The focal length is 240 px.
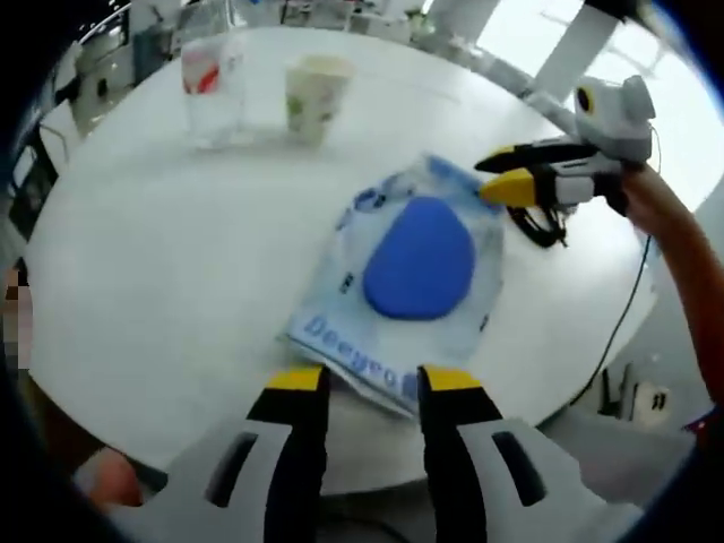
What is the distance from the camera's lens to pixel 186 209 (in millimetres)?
143

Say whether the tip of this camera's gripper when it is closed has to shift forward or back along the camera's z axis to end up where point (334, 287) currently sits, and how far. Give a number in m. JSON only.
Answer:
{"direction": "forward", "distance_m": 0.021}

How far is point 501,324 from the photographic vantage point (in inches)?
6.98

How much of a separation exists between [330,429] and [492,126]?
0.563m

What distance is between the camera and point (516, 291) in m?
0.199

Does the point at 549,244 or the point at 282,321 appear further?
the point at 549,244

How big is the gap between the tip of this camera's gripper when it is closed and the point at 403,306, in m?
0.042

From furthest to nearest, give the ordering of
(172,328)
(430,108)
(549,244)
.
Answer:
1. (430,108)
2. (549,244)
3. (172,328)

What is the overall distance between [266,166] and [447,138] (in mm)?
246

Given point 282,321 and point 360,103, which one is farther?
point 360,103

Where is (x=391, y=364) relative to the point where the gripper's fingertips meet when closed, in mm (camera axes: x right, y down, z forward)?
(14, 7, 6)

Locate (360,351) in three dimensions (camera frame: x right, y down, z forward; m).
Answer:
(-0.006, 0.047, 0.126)

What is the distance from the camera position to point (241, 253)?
0.143 m

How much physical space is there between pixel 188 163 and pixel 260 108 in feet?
0.391

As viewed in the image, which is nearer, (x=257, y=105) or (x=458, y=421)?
(x=458, y=421)

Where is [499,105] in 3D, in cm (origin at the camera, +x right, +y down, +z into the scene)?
(40.5, -50.7, 55.6)

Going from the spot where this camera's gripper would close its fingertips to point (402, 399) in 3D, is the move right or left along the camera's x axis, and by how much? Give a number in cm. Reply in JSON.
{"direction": "right", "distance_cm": 1.9}

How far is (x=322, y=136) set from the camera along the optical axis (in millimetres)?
208

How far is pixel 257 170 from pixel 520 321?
0.270 meters

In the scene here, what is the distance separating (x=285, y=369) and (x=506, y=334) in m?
0.170

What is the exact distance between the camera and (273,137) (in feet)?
0.663

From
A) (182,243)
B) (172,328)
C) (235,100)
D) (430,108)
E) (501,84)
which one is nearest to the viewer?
(172,328)

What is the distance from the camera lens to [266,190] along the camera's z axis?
0.171 m

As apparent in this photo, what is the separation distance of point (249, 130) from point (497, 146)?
0.389m

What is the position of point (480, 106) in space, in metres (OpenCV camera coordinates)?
(0.268, -0.392, 0.453)

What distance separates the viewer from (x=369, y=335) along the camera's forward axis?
13.8 cm

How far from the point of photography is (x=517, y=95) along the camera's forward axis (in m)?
1.659
